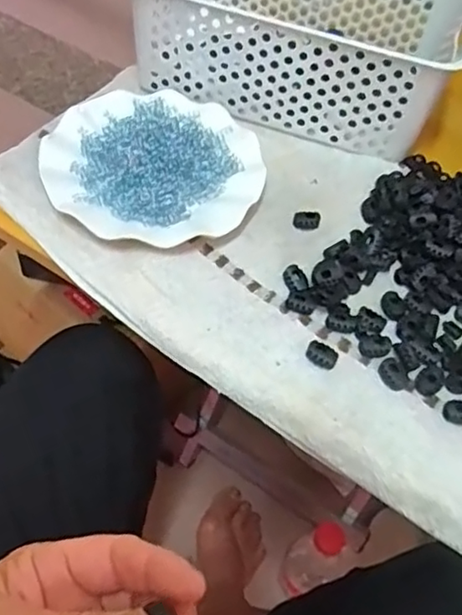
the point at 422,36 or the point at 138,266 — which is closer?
the point at 138,266

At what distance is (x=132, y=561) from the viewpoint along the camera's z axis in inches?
10.48

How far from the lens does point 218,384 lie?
0.43m

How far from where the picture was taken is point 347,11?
65.8 cm

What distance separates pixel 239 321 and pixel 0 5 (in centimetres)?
180.3

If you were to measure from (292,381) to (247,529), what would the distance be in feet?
1.56

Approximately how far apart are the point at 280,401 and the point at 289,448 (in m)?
0.56

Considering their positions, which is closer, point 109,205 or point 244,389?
point 244,389

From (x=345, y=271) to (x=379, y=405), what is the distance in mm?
107

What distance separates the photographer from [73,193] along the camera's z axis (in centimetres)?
49.4

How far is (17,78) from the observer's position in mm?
1501

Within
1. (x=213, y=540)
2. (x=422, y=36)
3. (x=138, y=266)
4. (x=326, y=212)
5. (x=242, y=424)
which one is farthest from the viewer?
(x=242, y=424)

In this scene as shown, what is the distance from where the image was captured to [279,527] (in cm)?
86.7

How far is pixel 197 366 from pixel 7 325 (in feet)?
1.63

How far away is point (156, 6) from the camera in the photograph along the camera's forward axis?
523 mm

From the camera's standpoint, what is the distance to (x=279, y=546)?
0.85m

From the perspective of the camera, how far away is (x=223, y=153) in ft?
1.76

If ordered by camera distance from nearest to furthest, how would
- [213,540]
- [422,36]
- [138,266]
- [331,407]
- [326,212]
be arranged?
[331,407] → [138,266] → [326,212] → [422,36] → [213,540]

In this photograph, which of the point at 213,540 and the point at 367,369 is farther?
the point at 213,540

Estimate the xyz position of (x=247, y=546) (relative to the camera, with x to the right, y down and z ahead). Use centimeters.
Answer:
(2.0, 30.6, 82.1)

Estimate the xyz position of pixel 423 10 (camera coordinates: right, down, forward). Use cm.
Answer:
(19.6, -30.5, 63.7)

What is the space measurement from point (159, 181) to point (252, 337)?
0.493ft

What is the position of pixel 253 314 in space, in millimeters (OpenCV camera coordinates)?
(16, 5, 461)
